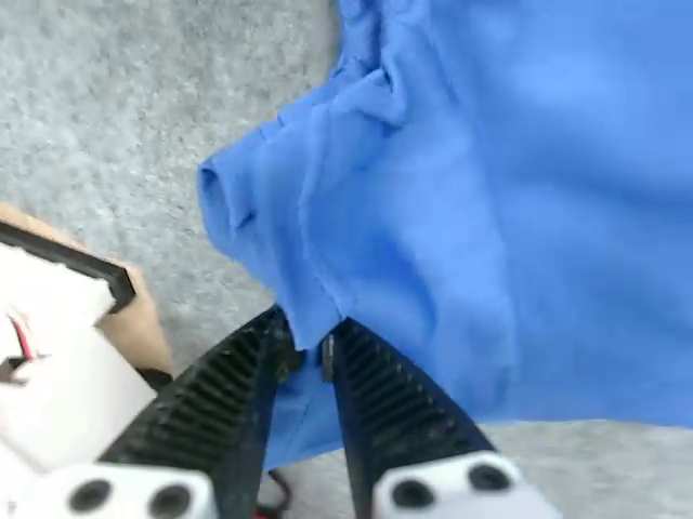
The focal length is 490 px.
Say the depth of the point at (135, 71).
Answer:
The camera is 143 millimeters from the point at (135, 71).
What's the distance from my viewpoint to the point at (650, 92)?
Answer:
Looks like 121 millimeters.
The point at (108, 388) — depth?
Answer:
Somewhere near 178 millimeters.
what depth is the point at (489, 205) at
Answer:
Around 140 millimeters.
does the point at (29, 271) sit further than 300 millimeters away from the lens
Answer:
No
